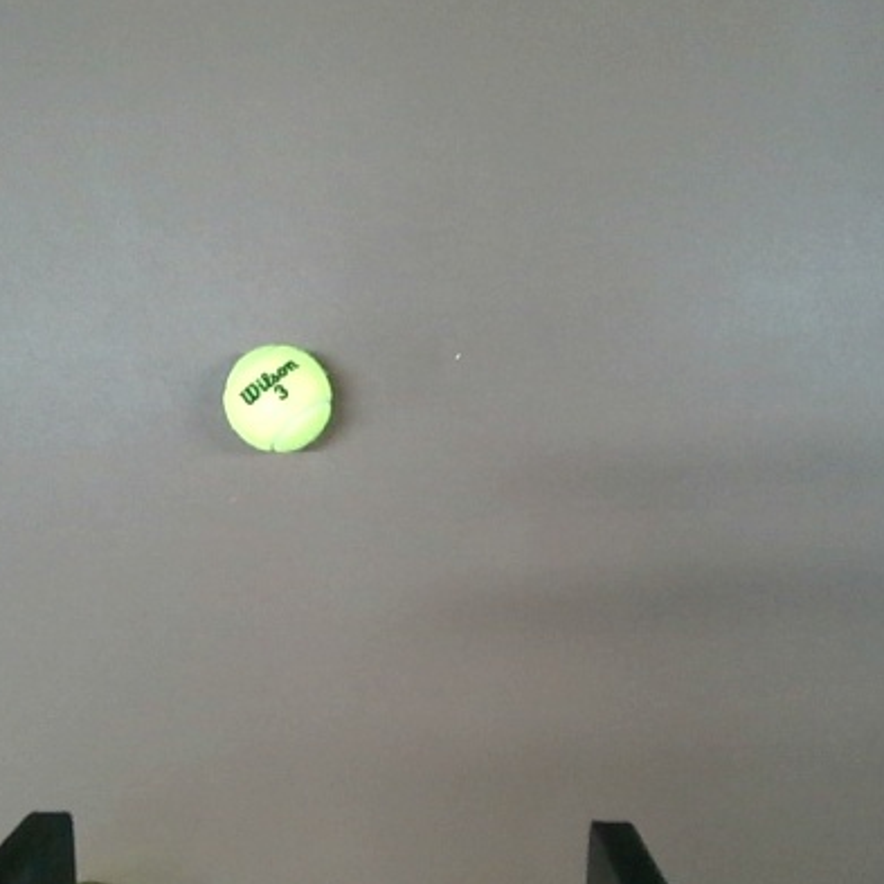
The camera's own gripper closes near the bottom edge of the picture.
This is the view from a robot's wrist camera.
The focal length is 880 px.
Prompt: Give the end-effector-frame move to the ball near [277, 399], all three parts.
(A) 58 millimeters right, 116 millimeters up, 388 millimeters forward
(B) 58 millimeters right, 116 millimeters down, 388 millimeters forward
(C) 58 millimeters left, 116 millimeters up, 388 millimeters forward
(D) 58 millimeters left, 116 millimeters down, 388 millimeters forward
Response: C

